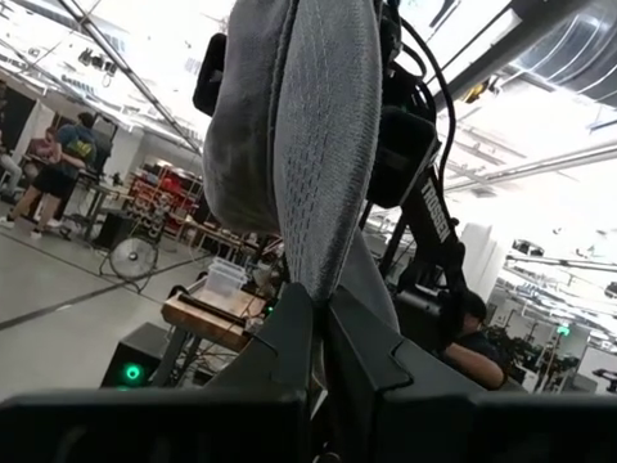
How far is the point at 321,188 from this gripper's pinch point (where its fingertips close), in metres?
0.03

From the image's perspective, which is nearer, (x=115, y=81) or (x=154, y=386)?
(x=154, y=386)

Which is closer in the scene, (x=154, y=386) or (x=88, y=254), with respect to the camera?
(x=154, y=386)

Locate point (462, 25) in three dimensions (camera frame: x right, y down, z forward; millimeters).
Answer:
(901, -1216, 2502)

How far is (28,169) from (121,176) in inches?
43.12

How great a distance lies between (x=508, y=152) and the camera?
14.805ft

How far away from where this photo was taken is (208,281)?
212.4 centimetres

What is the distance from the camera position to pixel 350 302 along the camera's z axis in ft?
0.31

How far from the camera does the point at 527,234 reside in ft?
18.30

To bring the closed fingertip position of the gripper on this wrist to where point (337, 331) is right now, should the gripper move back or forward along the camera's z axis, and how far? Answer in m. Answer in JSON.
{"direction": "back", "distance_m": 0.028}

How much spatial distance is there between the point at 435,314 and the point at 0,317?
310.3 centimetres

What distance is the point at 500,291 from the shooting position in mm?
5666

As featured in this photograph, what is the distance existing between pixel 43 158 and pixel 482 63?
4.76 m

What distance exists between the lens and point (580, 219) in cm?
522.5

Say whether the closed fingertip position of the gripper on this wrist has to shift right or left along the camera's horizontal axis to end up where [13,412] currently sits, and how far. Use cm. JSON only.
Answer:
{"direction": "left", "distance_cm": 2.8}

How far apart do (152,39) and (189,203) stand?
84.71 inches

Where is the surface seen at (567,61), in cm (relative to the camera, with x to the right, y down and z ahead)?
(138.2, -91.1, 229.6)

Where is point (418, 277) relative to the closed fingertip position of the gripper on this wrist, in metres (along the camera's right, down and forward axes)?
(0.146, 0.043, 0.472)

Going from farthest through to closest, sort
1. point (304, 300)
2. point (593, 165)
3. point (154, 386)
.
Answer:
point (593, 165) > point (154, 386) > point (304, 300)

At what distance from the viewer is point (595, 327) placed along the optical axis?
17.942ft

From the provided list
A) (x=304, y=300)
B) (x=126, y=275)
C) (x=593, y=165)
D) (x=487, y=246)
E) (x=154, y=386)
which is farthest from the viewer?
(x=487, y=246)

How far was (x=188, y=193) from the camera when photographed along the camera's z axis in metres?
5.83

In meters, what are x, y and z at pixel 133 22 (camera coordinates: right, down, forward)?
(-2.001, -2.378, 4.613)

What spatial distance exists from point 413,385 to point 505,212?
5950 mm

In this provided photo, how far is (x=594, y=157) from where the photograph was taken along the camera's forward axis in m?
3.44

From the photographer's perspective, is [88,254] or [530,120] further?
[88,254]

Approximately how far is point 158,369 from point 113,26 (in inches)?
178.42
